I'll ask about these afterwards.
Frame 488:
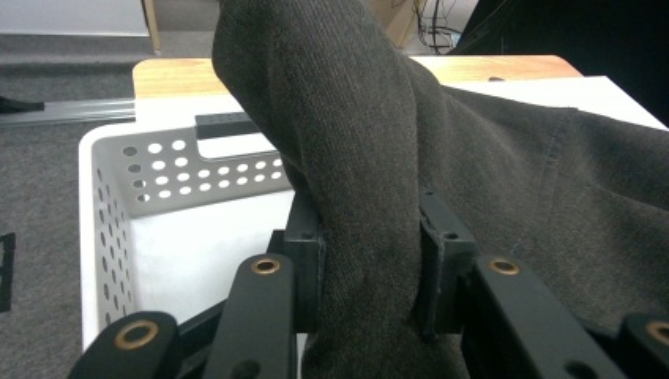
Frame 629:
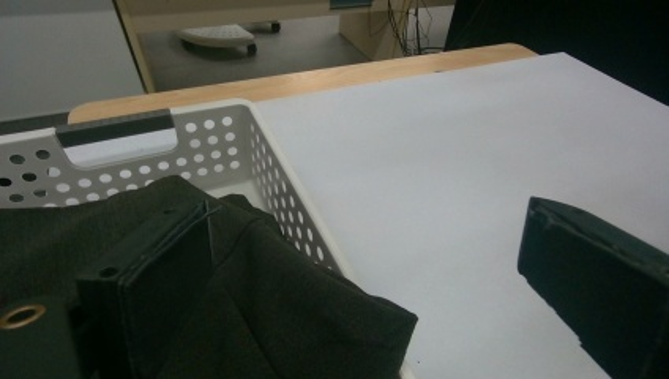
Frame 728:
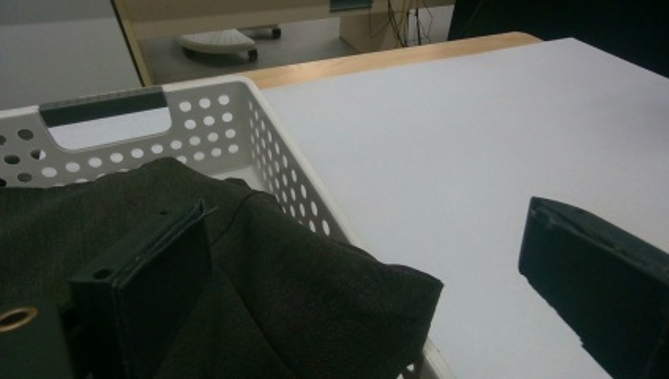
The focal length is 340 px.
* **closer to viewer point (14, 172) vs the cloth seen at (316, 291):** The cloth seen at (316, 291)
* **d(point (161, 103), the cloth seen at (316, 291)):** 20.4 cm
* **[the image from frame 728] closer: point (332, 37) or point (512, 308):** Point (512, 308)
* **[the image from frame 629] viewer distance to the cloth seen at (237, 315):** 17.6 cm
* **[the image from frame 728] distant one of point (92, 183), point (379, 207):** Point (379, 207)
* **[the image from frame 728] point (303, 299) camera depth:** 13.4 cm
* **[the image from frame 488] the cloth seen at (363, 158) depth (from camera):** 7.9 cm
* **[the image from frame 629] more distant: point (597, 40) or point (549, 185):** Point (597, 40)
